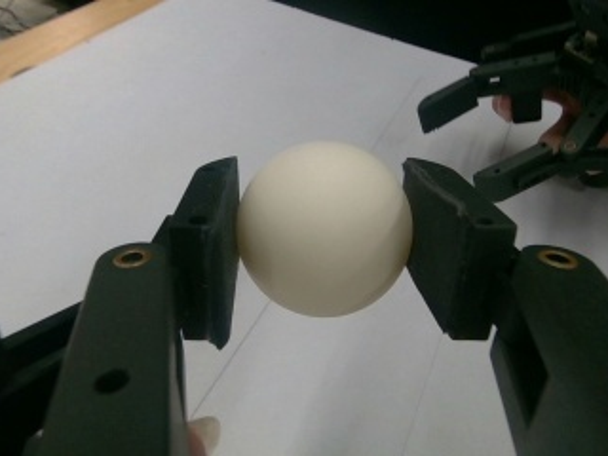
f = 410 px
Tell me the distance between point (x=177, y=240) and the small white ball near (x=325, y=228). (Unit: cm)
2.6 centimetres
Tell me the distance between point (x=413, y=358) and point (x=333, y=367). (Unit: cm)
4.4 centimetres
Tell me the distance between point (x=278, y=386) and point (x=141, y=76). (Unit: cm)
30.3 centimetres
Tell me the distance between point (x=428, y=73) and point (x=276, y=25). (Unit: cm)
17.6 centimetres
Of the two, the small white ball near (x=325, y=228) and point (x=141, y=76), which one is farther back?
point (x=141, y=76)
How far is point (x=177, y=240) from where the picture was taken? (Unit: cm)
7.0 centimetres
